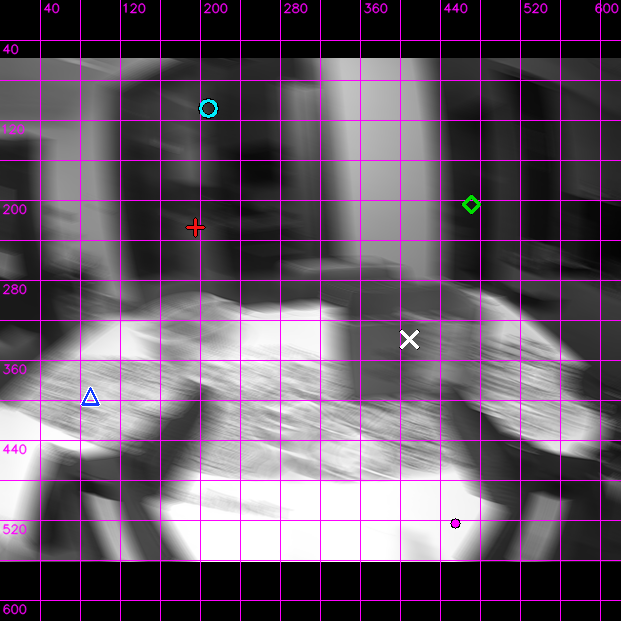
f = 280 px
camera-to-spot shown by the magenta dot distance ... 218 mm
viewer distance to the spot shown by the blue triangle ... 490 mm
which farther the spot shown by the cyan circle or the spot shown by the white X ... the spot shown by the cyan circle
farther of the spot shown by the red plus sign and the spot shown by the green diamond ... the spot shown by the green diamond
